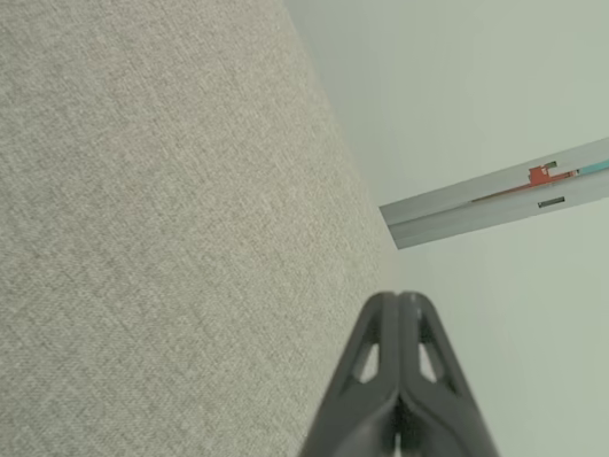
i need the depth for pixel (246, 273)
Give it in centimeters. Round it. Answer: 26cm.
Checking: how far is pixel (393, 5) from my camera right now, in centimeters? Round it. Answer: 67cm.
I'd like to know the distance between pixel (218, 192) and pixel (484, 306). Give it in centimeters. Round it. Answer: 65cm.
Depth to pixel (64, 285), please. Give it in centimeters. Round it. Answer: 18cm.
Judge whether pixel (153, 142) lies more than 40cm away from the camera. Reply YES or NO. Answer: NO.
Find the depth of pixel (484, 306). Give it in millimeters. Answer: 815mm.
